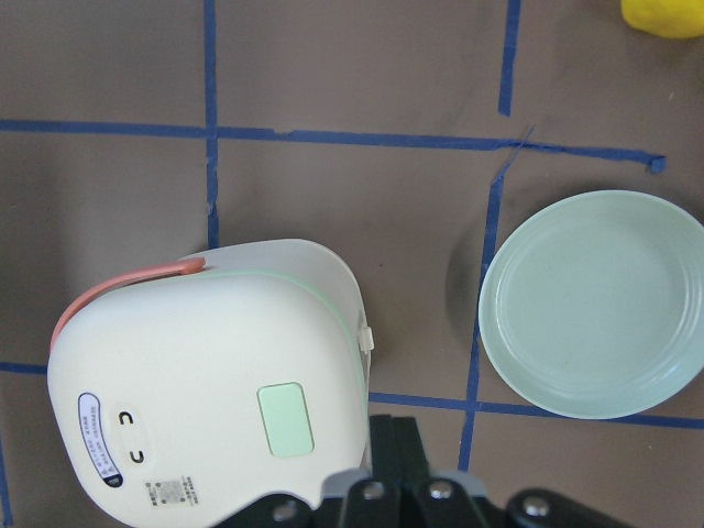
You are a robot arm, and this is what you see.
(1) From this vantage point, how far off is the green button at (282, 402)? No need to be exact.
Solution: ~29 centimetres
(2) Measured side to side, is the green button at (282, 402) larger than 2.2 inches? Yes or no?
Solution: No
